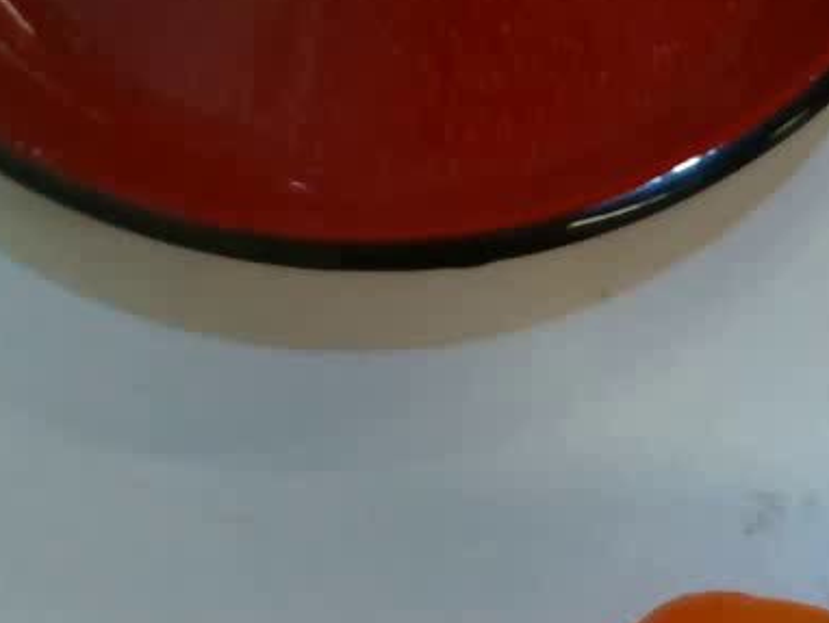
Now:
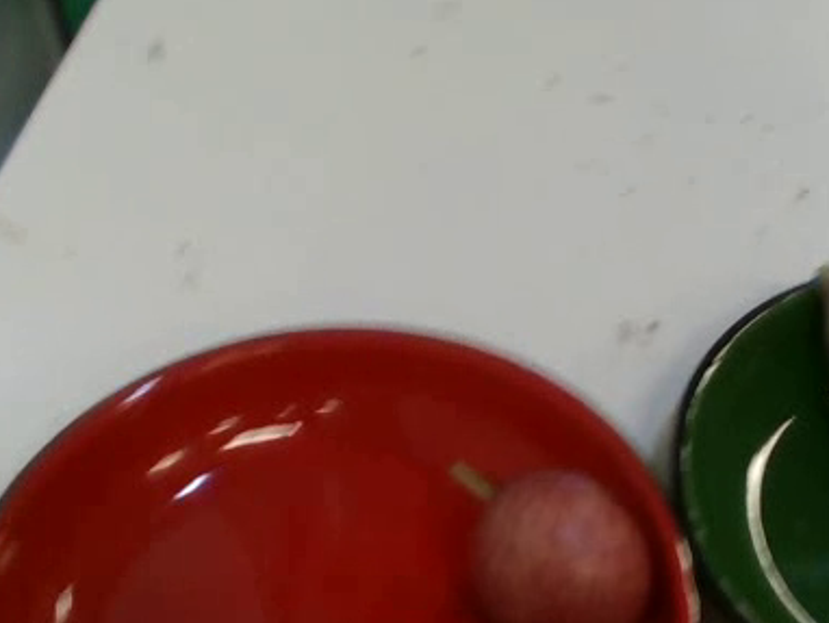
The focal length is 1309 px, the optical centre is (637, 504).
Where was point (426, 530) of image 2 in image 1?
out of view
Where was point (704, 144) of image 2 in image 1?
out of view
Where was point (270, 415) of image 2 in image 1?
out of view
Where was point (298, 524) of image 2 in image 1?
out of view
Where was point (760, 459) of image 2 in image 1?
out of view
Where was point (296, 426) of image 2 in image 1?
out of view
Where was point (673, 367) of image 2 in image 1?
out of view
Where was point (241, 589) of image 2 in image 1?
out of view
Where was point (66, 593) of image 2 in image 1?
out of view
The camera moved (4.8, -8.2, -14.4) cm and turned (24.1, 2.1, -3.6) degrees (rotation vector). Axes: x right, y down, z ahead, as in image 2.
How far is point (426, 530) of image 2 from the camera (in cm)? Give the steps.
Same point in image 1: out of view, so can't triangulate
Depth ≈ 49.8 cm
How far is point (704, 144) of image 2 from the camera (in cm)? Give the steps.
Same point in image 1: out of view, so can't triangulate
Depth ≈ 64.7 cm
